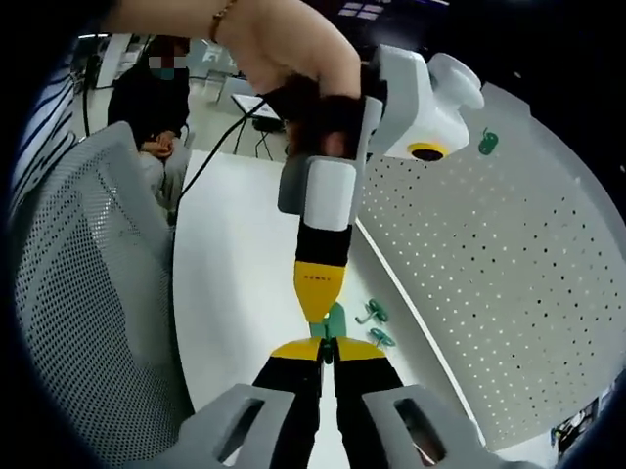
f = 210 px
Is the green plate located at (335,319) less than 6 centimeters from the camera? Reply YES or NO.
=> NO
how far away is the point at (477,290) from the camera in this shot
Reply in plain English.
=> The camera is separated from the point at (477,290) by 25.5 centimeters.
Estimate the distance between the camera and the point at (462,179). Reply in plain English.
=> From the lens, the point at (462,179) is about 28.2 centimeters away.
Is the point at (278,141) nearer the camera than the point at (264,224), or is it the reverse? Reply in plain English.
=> In the depth comparison of the point at (278,141) and the point at (264,224), the closer one is the point at (264,224).
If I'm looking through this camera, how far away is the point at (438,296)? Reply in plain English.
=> The estimated depth of the point at (438,296) from the camera is 31.3 centimeters.
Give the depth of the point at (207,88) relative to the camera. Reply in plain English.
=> Looking through the camera, the point at (207,88) is about 311.2 centimeters away.
